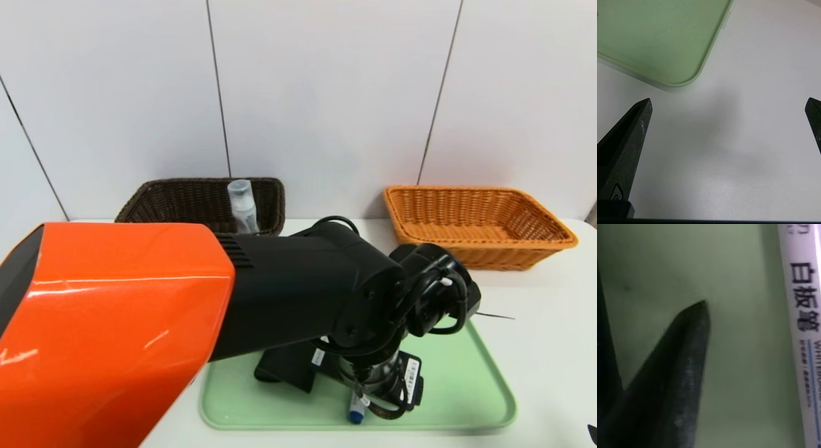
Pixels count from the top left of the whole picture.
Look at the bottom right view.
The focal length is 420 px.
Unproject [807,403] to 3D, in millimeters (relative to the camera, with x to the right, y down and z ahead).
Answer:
(26, 18, 110)

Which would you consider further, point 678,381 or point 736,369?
point 736,369

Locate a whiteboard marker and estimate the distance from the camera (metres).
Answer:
[820, 321], 0.099 metres

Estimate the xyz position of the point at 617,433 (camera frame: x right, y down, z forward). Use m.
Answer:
(-0.017, 0.018, 0.084)

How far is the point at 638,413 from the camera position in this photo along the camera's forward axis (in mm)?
88

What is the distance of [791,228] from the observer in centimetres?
9.3

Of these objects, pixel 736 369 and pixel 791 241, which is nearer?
pixel 791 241

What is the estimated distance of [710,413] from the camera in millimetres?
133

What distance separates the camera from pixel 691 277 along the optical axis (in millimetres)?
118

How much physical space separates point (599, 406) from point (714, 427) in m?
0.05

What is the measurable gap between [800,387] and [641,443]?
4.6cm

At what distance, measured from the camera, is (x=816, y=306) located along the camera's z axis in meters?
0.10

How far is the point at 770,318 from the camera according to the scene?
0.389 feet

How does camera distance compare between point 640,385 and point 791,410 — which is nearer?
point 640,385

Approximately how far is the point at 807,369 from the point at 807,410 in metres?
0.01

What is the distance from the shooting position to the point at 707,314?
0.12 metres

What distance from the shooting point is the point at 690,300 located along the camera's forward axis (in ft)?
0.39

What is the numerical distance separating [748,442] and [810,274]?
0.06 m
